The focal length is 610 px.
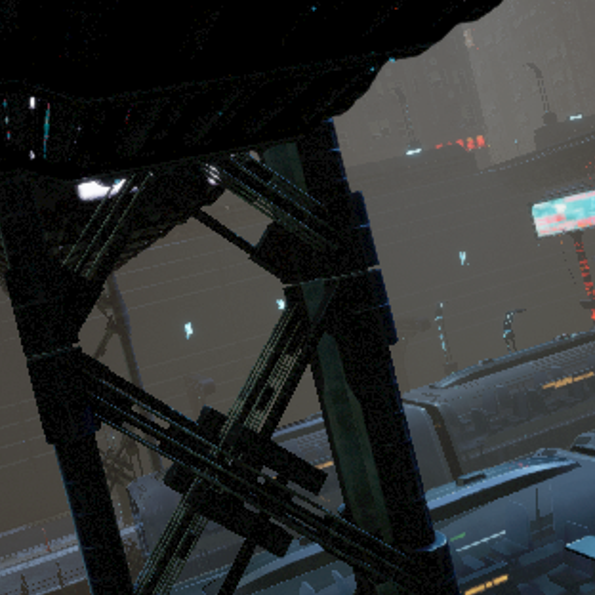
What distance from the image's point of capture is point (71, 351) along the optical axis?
4183 millimetres

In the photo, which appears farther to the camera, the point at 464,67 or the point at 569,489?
the point at 464,67

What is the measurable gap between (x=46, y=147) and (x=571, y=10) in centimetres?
9044

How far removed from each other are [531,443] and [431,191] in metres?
20.7

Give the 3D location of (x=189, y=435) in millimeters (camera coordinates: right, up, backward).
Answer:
(-842, -1058, -4586)

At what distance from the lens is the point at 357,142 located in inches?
1954

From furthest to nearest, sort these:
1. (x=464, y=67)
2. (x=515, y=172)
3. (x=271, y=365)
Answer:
(x=464, y=67)
(x=515, y=172)
(x=271, y=365)

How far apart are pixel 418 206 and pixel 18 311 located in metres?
35.7

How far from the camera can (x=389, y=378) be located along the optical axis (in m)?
5.35

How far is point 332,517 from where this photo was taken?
517 cm

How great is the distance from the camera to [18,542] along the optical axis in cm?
2575

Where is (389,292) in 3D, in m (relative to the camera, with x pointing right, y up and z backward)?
(5.02, 0.27, -37.43)

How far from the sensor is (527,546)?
36.9 ft

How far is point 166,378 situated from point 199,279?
5.57 metres

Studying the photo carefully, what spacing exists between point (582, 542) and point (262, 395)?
3879 mm

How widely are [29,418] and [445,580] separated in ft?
90.0

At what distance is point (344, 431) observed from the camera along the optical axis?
19.8 ft

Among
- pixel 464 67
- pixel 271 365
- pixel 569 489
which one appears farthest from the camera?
pixel 464 67

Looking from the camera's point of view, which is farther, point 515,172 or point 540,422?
point 515,172

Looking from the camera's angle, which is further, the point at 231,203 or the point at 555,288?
the point at 555,288

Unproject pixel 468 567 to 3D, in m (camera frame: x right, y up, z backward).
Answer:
(2.40, -3.98, -9.64)

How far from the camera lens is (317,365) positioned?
20.0 feet

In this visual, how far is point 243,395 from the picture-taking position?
5959mm
